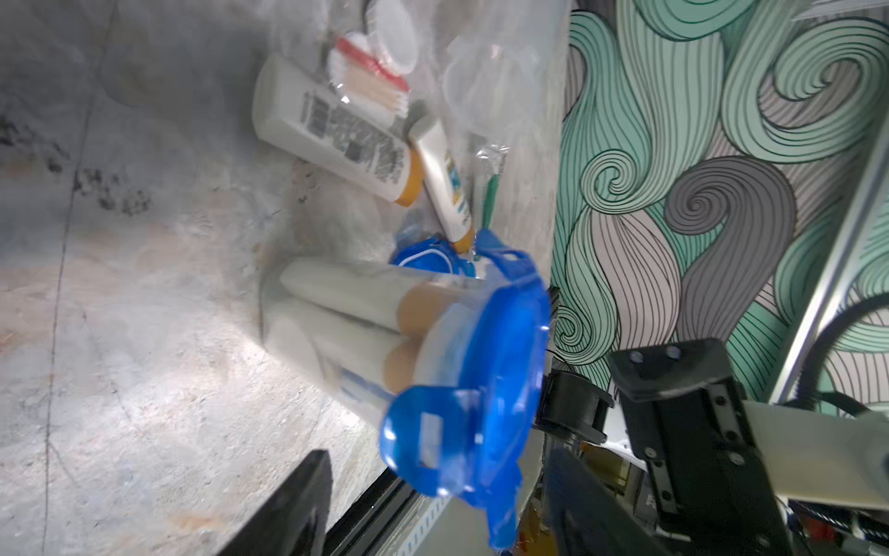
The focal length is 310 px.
<question>Forward gap along the gripper's pointing direction between gripper tips and the small tube near (444, 184) (cm)?</question>
<answer>21.4</answer>
<question>So if I just push forward from here, do I pass within 1.7 cm of the small tube near (444, 184)?</question>
<answer>no</answer>
